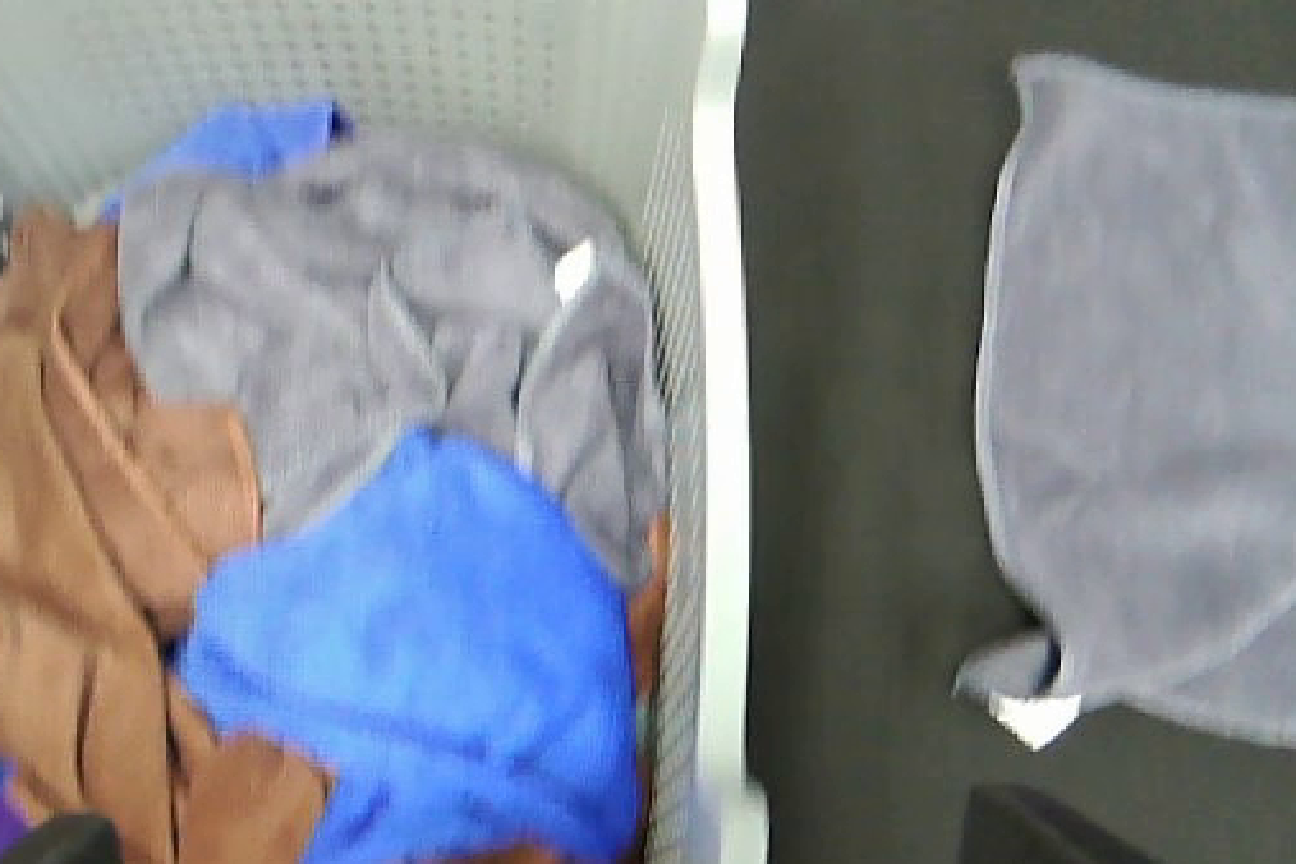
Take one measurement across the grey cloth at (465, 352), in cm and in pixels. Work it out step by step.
Physical size ≈ 18.3 cm
Edges: (122, 305), (653, 379)
Size in pixels = √((653 - 122)² + (379 - 305)²) = 536 px
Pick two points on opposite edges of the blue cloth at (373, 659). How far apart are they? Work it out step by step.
Physical size ≈ 15.1 cm
Edges: (180, 676), (626, 638)
Size in pixels = √((626 - 180)² + (676 - 638)²) = 448 px
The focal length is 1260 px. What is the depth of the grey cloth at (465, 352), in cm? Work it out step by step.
Depth = focal length × physical size / size in pixels = 1260 × 18.3 / 536 = 43.0 cm
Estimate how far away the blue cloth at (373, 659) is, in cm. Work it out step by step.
Depth = focal length × physical size / size in pixels = 1260 × 15.1 / 448 = 42.5 cm
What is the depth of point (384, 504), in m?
0.43
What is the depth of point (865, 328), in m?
0.50
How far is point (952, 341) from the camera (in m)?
0.50
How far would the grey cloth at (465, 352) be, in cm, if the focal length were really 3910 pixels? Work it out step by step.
Depth = focal length × physical size / size in pixels = 3910 × 18.3 / 536 = 133.5 cm
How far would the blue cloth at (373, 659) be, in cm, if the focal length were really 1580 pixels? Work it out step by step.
Depth = focal length × physical size / size in pixels = 1580 × 15.1 / 448 = 53.3 cm
